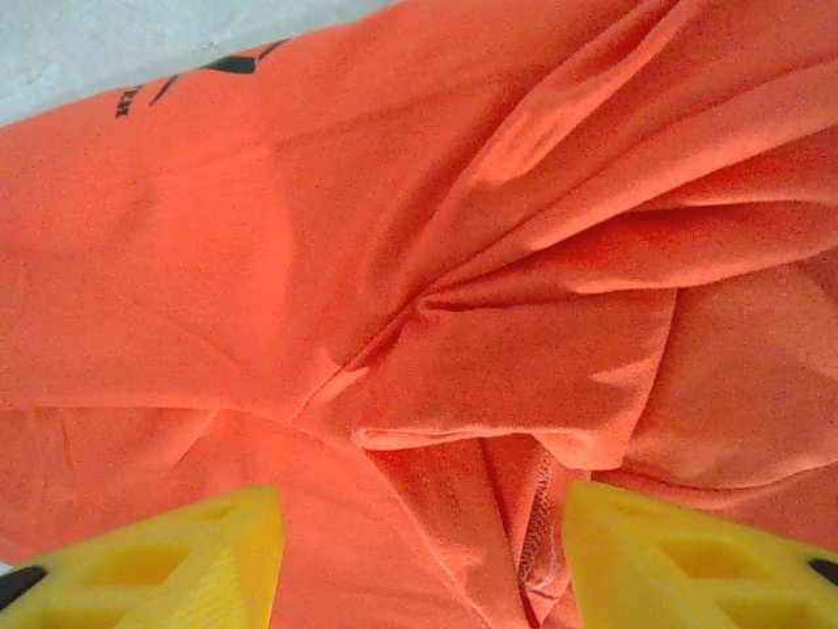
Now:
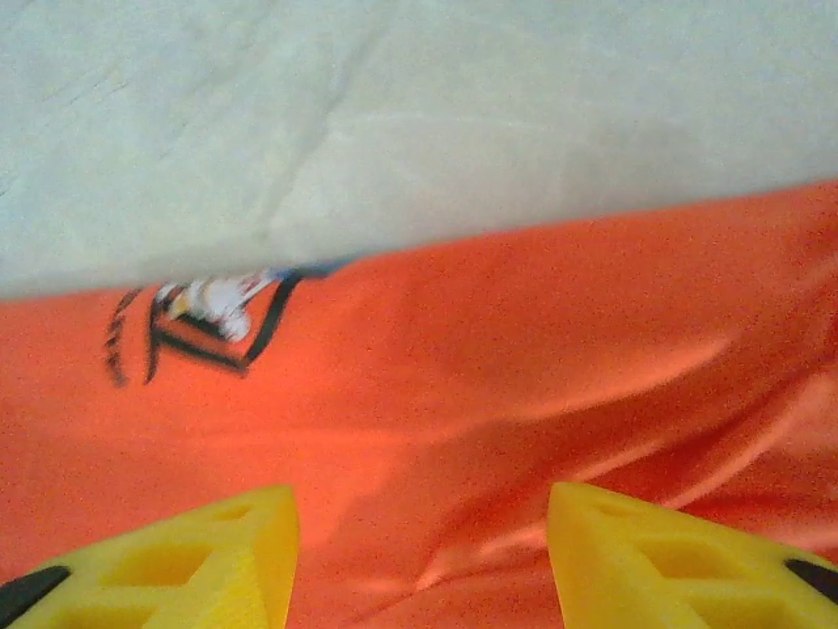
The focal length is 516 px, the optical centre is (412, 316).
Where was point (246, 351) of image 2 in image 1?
moved
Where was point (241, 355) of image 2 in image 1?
moved
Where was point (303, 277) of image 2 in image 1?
moved
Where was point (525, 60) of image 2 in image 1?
out of view
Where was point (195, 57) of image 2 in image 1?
out of view
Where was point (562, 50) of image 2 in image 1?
out of view
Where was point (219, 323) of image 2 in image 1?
moved
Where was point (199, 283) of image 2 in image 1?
moved
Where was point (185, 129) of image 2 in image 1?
[233, 20]
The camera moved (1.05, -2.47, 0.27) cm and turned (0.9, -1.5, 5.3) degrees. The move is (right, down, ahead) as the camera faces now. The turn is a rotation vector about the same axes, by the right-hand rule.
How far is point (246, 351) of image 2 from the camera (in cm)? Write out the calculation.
Same point in image 1: it moved, so can't triangulate
Estimated depth ≈ 13.7 cm
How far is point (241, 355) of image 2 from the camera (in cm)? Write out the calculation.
Same point in image 1: it moved, so can't triangulate
Estimated depth ≈ 13.8 cm
